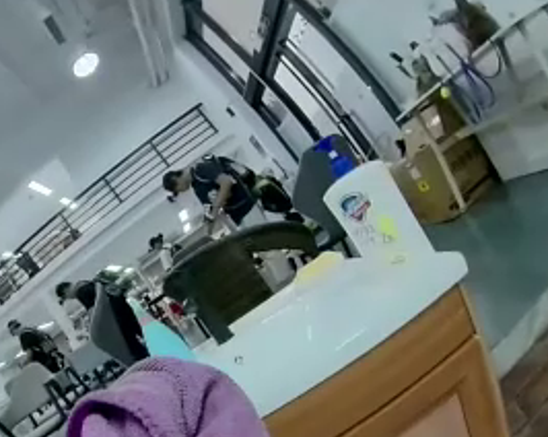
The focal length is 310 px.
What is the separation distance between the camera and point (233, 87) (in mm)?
5888

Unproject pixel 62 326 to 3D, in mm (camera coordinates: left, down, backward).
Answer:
(3797, 1834, -4534)

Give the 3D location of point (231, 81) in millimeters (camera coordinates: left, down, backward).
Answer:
(632, -2482, -5817)

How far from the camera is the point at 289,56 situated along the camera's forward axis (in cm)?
434.7

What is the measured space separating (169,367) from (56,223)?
6.382m

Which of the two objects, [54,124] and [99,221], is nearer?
[54,124]

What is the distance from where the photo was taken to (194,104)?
6140 millimetres

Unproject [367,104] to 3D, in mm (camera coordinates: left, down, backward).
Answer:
(-1076, -1286, -3800)

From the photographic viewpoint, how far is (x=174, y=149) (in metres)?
6.025

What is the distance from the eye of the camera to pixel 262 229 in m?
0.904

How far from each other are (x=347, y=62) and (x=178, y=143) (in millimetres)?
3562

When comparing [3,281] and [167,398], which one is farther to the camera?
[3,281]

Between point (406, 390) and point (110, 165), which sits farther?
point (110, 165)

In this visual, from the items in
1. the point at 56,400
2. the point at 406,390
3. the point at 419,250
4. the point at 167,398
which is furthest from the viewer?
the point at 56,400

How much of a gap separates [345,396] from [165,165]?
20.108ft

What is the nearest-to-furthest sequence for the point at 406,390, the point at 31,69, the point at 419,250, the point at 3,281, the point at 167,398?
the point at 167,398, the point at 406,390, the point at 419,250, the point at 31,69, the point at 3,281

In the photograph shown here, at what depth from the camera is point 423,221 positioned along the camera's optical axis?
2.460 meters

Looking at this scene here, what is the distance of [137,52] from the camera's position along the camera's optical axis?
5407mm

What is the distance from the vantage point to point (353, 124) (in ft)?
13.833

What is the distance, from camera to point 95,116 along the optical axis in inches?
217.45

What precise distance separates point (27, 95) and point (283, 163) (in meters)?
4.279

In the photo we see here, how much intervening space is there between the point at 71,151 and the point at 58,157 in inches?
10.75

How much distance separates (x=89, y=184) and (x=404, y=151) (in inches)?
206.07
